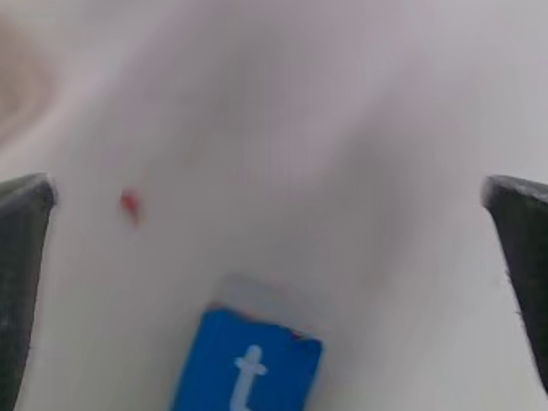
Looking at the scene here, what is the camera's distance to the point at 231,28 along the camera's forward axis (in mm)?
199

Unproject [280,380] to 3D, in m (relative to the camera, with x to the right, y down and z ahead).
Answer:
(0.001, 0.042, 0.160)

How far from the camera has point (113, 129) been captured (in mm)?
190

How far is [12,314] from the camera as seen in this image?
8.1 centimetres

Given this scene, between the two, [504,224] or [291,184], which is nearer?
[504,224]

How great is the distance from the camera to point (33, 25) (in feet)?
0.632

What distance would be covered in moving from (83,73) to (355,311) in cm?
10.7

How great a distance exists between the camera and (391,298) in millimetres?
172

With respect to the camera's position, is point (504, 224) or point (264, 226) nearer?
point (504, 224)

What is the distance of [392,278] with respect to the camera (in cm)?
17.5

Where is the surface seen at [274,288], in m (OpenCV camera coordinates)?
(0.000, 0.022, 0.175)

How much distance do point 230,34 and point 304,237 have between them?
6.9 centimetres

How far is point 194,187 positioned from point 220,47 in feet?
0.152

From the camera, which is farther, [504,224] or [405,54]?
[405,54]

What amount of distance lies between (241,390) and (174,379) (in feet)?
0.058

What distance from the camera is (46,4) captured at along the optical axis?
7.66 inches

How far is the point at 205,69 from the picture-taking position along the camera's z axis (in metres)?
0.196

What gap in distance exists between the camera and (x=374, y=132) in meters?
0.193

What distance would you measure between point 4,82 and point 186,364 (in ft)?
0.335

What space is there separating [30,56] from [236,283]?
0.096 metres

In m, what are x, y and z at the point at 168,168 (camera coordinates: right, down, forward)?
(-0.031, -0.011, 0.188)
